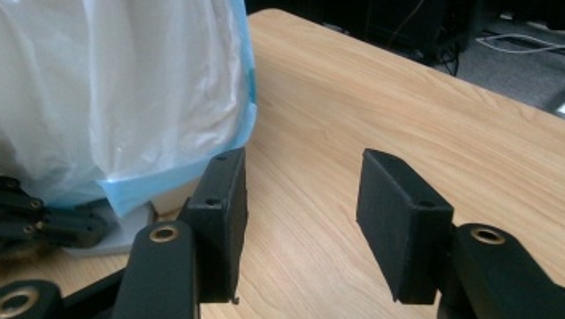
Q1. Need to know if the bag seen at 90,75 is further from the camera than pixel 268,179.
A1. no

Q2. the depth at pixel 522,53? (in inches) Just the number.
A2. 63.4

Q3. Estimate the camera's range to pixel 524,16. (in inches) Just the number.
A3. 69.5

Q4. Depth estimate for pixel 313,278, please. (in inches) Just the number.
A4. 9.8

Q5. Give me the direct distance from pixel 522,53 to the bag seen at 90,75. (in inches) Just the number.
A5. 75.2

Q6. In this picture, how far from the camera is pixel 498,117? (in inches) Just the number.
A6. 14.5

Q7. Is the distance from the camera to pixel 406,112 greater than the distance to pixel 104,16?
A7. yes

